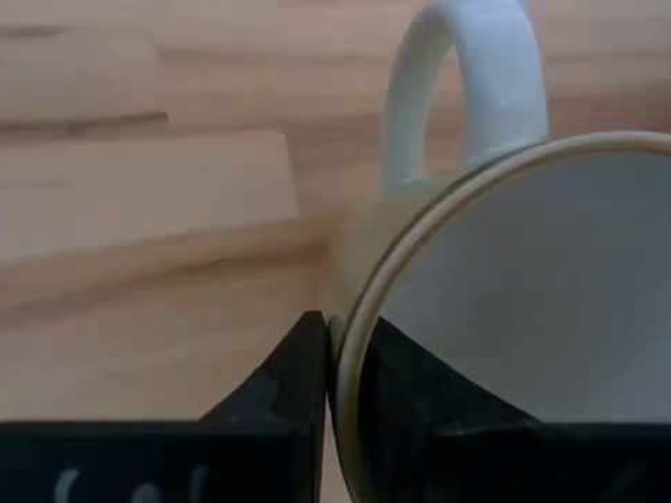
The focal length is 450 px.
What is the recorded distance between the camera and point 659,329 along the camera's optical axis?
10.5 cm

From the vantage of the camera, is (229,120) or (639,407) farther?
(229,120)

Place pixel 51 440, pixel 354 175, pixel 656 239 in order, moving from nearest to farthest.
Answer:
pixel 51 440, pixel 656 239, pixel 354 175

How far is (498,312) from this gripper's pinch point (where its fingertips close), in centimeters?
3.5

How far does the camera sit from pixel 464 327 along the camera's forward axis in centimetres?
10.1

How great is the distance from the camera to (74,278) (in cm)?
17.7

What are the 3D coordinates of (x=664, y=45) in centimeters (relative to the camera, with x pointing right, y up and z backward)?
(20.5, 12.9, -29.8)

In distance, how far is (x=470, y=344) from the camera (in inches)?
4.03

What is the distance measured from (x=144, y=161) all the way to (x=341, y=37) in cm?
11.3

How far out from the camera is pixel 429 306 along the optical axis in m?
0.099

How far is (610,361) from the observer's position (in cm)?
10.7

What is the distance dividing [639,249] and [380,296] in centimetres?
6.0

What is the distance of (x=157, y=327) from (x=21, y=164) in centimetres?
8.6

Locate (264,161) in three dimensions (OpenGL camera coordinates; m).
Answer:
(-0.033, 0.041, -0.206)

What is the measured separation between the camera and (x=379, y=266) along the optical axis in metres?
0.077

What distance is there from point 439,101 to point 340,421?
0.656 ft

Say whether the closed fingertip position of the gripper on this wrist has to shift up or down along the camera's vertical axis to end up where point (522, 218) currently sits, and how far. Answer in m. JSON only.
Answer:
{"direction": "up", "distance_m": 0.027}

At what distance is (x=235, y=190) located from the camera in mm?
201

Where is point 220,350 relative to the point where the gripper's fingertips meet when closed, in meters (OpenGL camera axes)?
(-0.053, -0.023, -0.085)

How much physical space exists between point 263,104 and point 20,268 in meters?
0.125

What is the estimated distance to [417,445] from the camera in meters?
0.064

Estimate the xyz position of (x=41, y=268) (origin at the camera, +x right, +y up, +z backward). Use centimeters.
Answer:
(-11.8, -0.7, -17.3)

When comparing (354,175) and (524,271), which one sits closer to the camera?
(524,271)

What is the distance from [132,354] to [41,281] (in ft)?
0.152

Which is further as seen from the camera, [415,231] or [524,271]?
[524,271]

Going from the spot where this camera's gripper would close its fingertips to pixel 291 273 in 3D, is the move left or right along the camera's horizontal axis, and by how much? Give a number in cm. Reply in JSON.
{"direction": "left", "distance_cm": 2.3}

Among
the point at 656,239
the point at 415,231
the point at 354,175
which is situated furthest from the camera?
the point at 354,175
